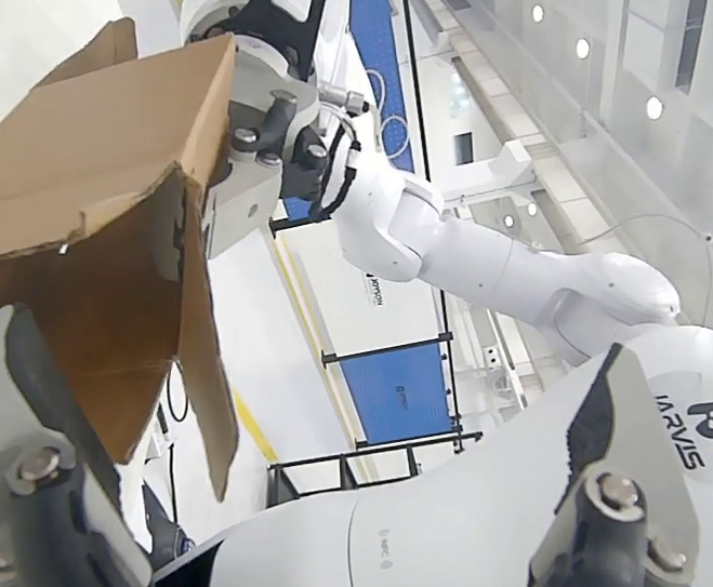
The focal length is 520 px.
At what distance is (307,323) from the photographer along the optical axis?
399.0cm

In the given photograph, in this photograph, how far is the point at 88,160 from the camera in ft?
0.409

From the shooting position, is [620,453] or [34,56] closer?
[620,453]

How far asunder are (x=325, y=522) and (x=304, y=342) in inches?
133.70

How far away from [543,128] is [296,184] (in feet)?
21.365

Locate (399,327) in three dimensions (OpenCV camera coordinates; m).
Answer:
(0.335, 0.263, 4.046)

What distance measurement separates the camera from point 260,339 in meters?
2.901

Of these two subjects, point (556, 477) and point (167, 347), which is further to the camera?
point (556, 477)

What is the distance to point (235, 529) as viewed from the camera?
629mm

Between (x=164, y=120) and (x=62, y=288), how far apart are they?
0.077m

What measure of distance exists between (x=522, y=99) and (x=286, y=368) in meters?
4.716

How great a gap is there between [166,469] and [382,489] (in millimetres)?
1257

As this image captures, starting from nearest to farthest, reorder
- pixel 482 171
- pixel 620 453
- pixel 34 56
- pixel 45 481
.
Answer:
pixel 45 481 < pixel 620 453 < pixel 34 56 < pixel 482 171

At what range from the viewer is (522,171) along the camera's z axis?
5.733m

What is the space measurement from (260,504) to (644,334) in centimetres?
219.1

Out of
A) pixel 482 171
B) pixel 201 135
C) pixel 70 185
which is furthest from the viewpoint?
pixel 482 171

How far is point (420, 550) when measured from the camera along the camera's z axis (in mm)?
471

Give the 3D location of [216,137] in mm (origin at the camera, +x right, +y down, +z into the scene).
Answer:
(-45, -50, 168)

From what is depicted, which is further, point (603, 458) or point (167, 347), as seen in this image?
point (167, 347)

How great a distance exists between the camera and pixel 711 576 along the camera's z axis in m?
0.334

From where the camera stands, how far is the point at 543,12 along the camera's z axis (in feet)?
18.677

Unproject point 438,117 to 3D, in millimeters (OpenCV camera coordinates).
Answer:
(957, -2052, 6178)

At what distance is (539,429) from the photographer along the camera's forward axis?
47.6 centimetres
